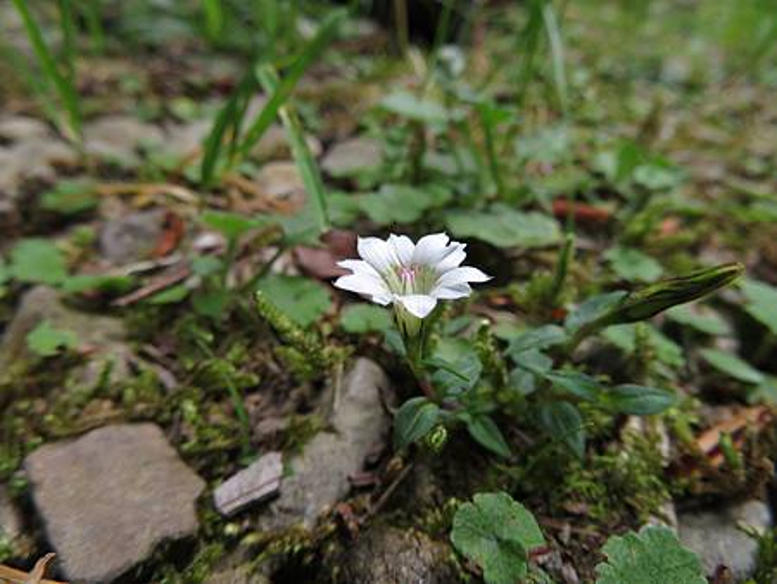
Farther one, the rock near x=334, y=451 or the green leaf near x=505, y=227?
The green leaf lies farther out.
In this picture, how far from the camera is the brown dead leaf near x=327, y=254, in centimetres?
11.9 cm or so.
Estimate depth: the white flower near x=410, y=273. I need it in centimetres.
About 8.7 cm.
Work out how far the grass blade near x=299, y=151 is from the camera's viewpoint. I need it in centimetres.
It's about 11.5 cm away.
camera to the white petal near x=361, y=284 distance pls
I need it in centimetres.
Maybe 8.1 cm.
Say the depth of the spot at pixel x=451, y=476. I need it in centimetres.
I'd say 9.4 cm.
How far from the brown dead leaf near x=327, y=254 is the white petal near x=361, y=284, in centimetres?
Somewhere around 3.9 cm.
